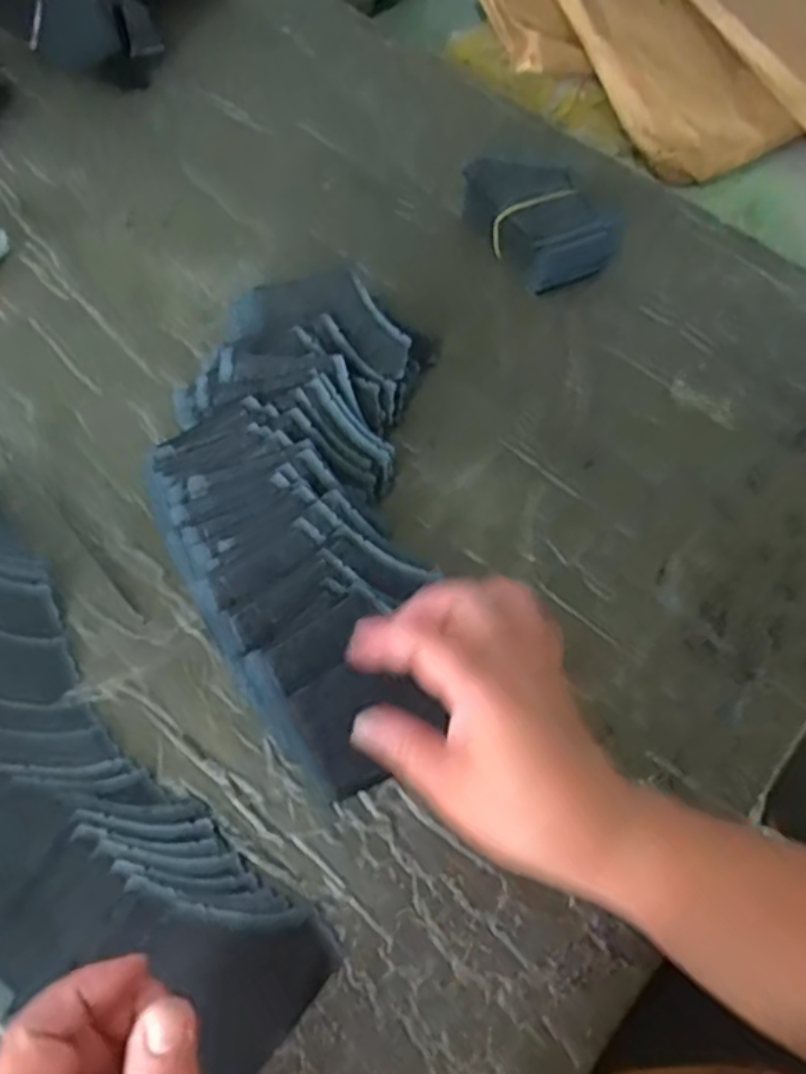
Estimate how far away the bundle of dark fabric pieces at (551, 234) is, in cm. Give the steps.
Edge pixels: (474, 159), (594, 275)
Physical size: about 12.9 cm
Apparent size = sqrt((594 - 474)^2 + (275 - 159)^2) = 167 px
Focal length: about 780 px
Depth = focal length * physical size / apparent size = 780 * 12.9 / 167 = 60.3 cm
